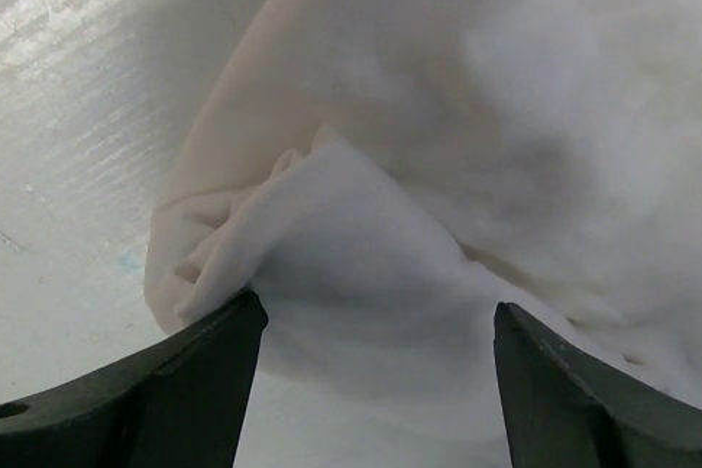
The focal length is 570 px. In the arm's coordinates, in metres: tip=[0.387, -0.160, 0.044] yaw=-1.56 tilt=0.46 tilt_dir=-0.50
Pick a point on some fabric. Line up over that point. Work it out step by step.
Fabric: at (565, 109)
Going straight down, the gripper lands at: (364, 282)
Error right in the picture ≈ 0.059 m
Error up in the picture ≈ 0.045 m
Picture right, in the arm's axes = (cos(yaw), sin(yaw)) = (cos(-1.56), sin(-1.56)) = (0.011, -1.000)
Picture up, in the arm's axes = (-sin(yaw), cos(yaw)) = (1.000, 0.011)
Move = error right * picture right + error up * picture up = 0.059 * (0.011, -1.000) + 0.045 * (1.000, 0.011) = (0.046, -0.059) m
Target = tip + move = (0.387, -0.160) + (0.046, -0.059) = (0.433, -0.219) m
Length of the move = sqrt(0.046^2 + (-0.059)^2) = 0.075 m
Already lined up (within 0.02 m)? 0.075 >= 0.02, so no
